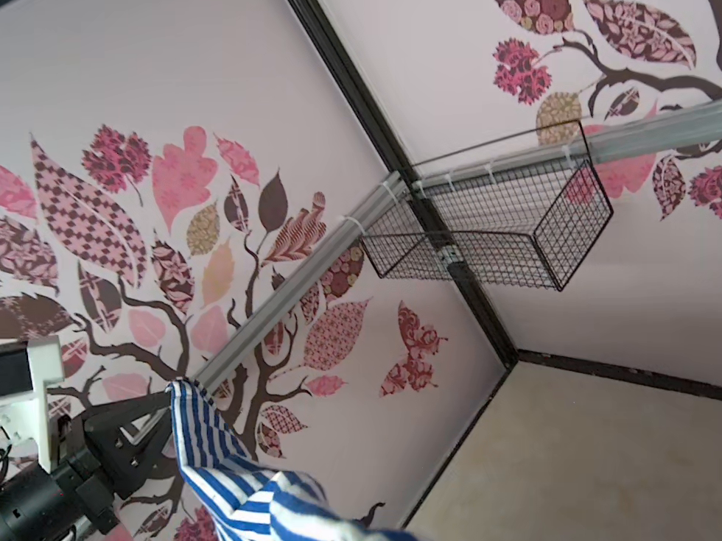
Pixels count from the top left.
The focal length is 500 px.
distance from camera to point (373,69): 84.3 cm
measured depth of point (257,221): 80.3 cm
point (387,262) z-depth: 90.9 cm
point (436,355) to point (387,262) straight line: 22.9 cm
